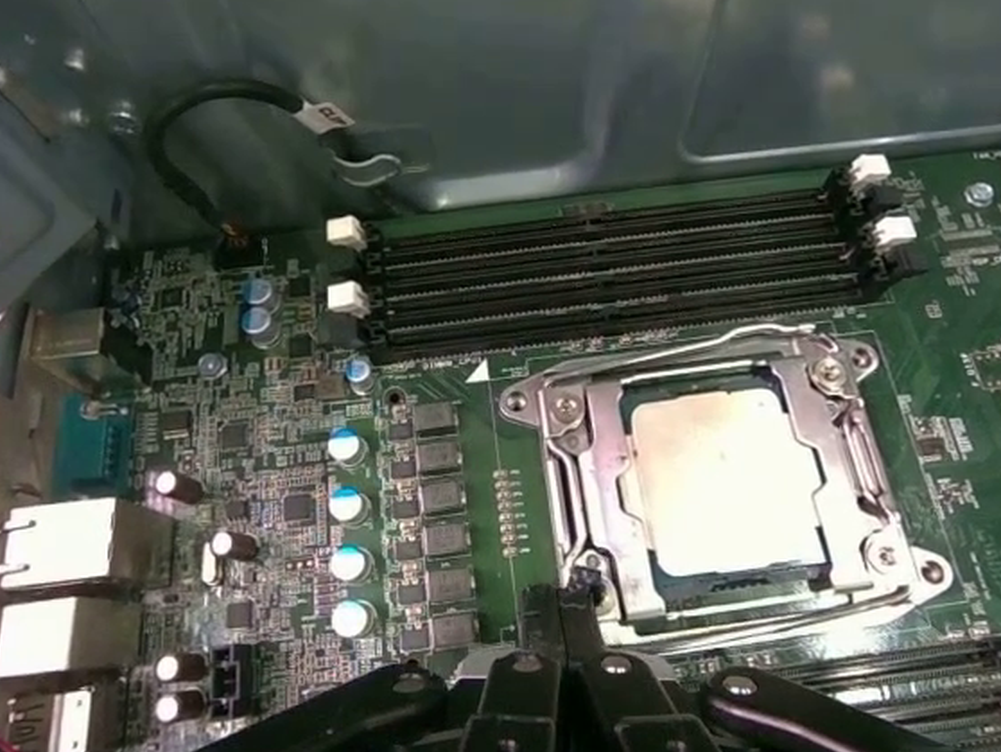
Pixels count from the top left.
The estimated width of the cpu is 4.9cm.
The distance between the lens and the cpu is 17.5cm.
